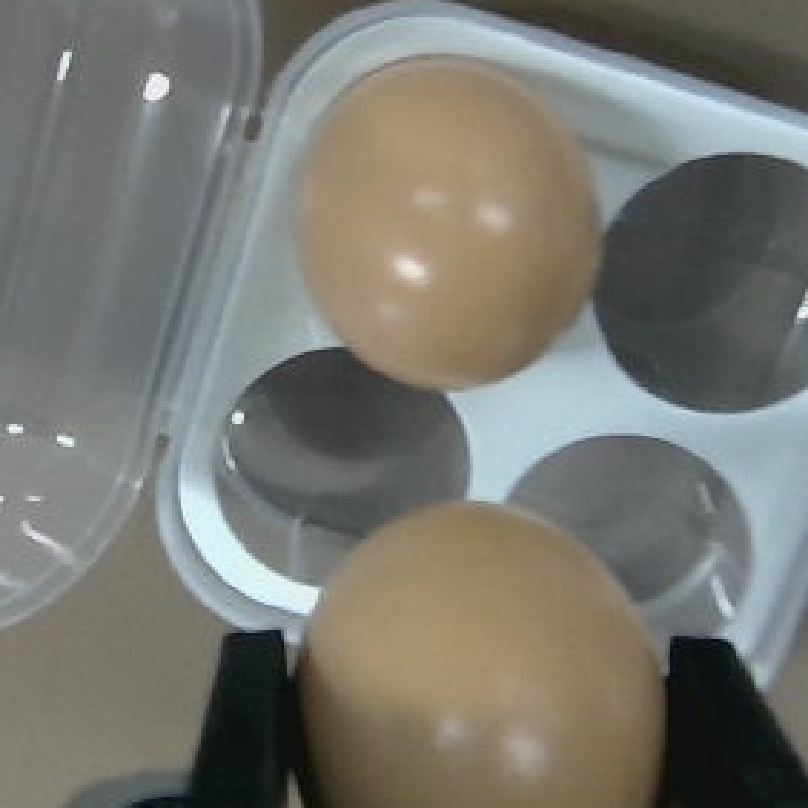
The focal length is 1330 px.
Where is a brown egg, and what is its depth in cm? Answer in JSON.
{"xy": [448, 213], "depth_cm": 16.5}
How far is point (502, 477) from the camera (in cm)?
20.9
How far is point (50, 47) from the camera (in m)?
0.22
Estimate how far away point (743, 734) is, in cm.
12.7
